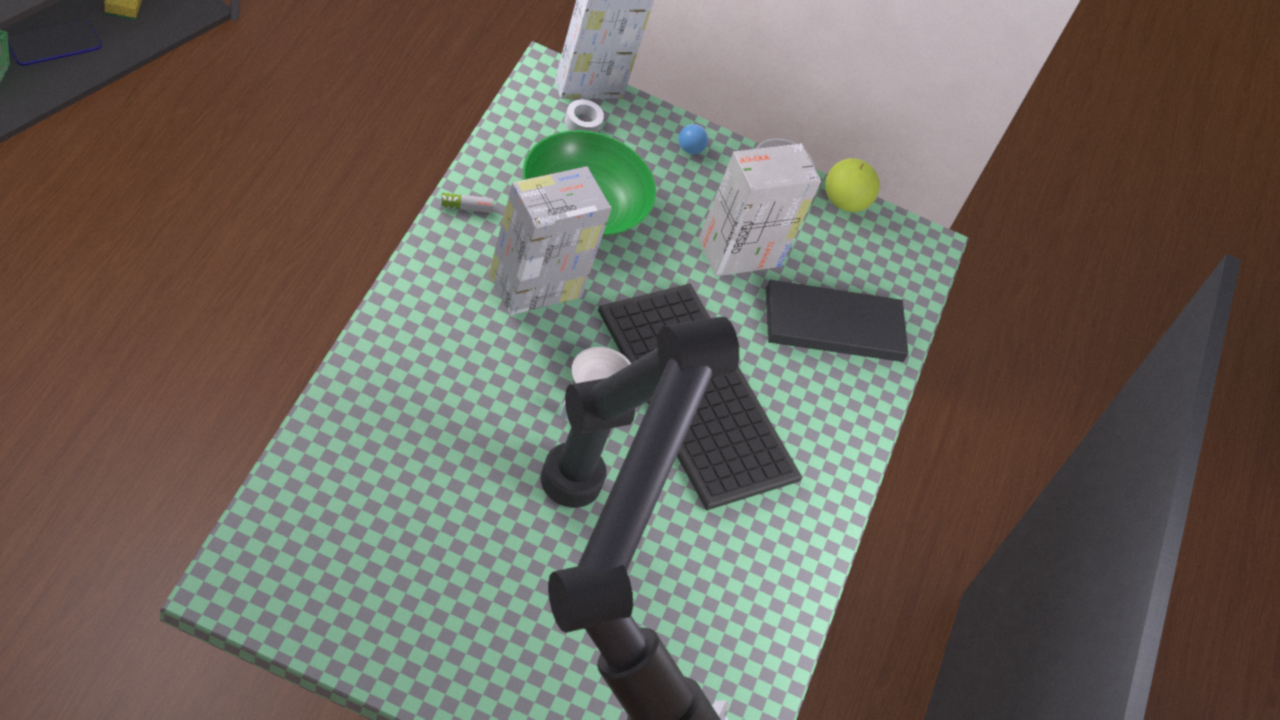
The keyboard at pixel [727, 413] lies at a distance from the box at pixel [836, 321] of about 0.22 m.
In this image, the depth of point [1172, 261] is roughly 3.62 m.
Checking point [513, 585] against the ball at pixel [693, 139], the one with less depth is point [513, 585].
